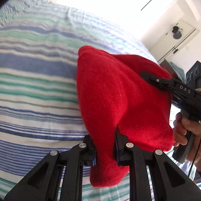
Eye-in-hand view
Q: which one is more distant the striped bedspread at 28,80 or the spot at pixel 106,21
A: My answer is the spot at pixel 106,21.
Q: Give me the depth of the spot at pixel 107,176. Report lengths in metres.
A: It's about 0.074 m away.
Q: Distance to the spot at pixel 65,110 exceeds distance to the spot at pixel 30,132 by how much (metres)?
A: by 0.056 m
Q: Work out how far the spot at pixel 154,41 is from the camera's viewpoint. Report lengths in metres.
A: Close to 2.083 m.
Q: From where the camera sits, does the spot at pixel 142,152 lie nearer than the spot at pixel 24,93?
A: Yes
